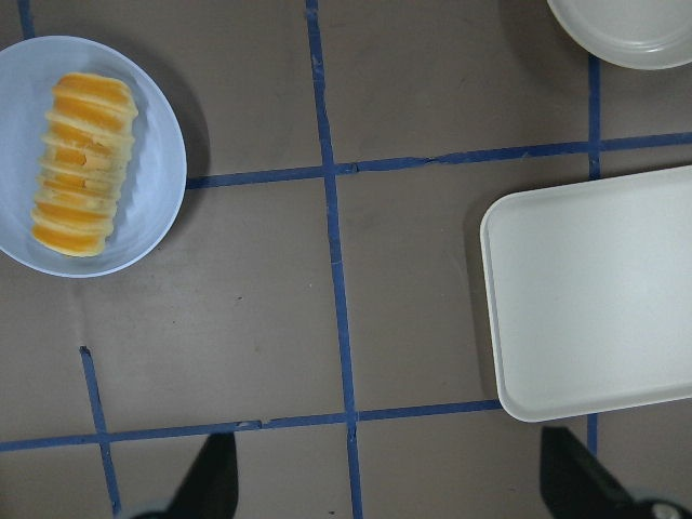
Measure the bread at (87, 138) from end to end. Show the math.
True size ~ 14.8 cm
Edge pixels: (70, 255), (97, 75)
Size in the image = sqrt((97 - 70)**2 + (255 - 75)**2) = 182 px
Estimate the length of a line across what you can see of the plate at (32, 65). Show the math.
True size ~ 19.5 cm
Edge pixels: (92, 41), (92, 276)
Size in the image = 276 - 41 = 235 px
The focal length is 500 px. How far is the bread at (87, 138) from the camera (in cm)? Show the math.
Distance from the camera = focal length * true size / size in the image = 500 * 14.8 / 182 = 40.7 cm
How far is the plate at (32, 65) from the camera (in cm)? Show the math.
Distance from the camera = focal length * true size / size in the image = 500 * 19.5 / 235 = 41.5 cm
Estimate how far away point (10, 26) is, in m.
0.421
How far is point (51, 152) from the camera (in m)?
0.396
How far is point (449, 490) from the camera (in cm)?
50.2
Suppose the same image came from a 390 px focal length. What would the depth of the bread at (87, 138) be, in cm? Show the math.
Distance from the camera = focal length * true size / size in the image = 390 * 14.8 / 182 = 31.7 cm
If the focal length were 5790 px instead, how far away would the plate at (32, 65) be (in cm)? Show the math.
Distance from the camera = focal length * true size / size in the image = 5790 * 19.5 / 235 = 480.4 cm
